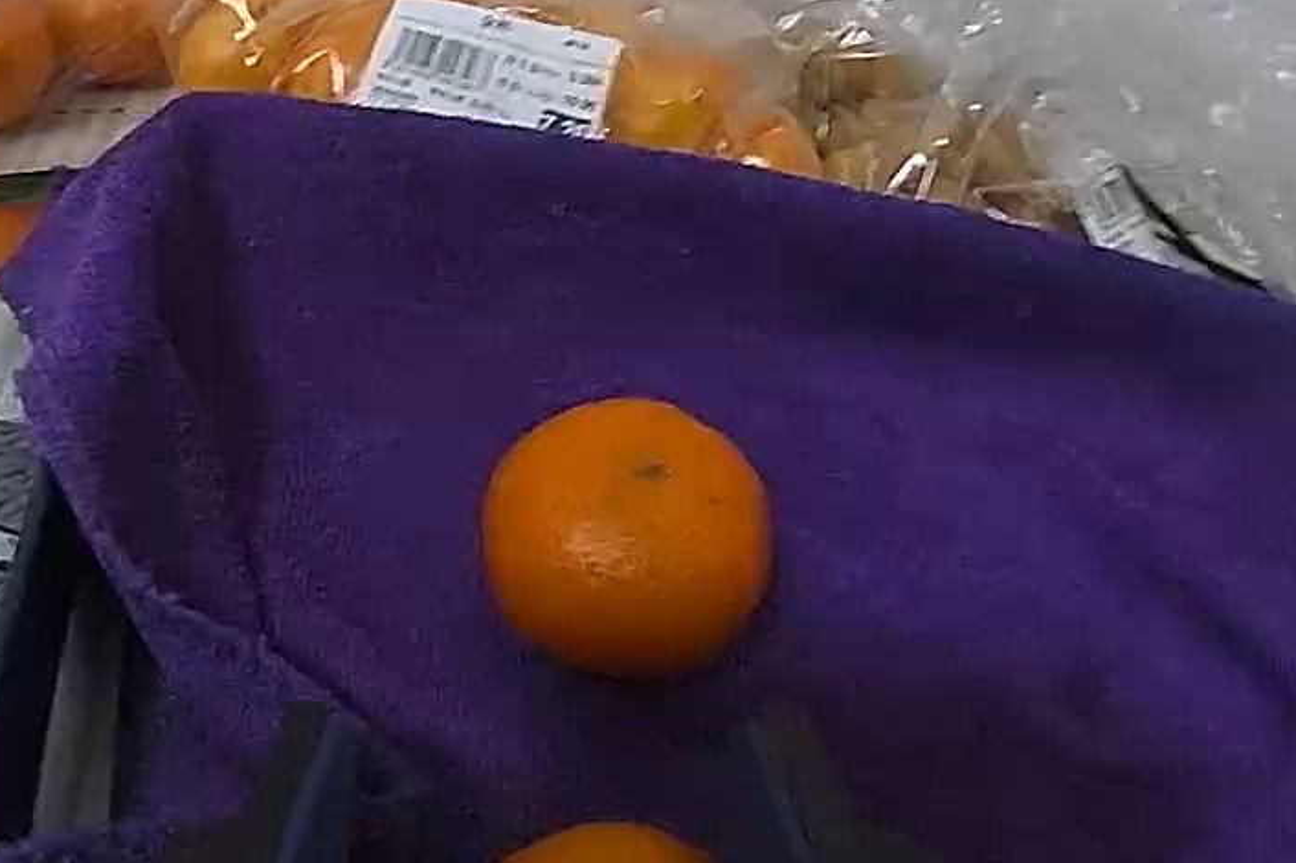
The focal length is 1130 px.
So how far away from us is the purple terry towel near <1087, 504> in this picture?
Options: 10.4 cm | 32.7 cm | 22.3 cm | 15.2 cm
22.3 cm
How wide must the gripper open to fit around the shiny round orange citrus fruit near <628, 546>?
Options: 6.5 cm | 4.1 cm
4.1 cm
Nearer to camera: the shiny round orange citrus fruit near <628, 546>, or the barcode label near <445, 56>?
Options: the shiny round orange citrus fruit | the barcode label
the shiny round orange citrus fruit
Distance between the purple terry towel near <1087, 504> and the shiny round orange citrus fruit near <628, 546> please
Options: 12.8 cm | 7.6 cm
12.8 cm
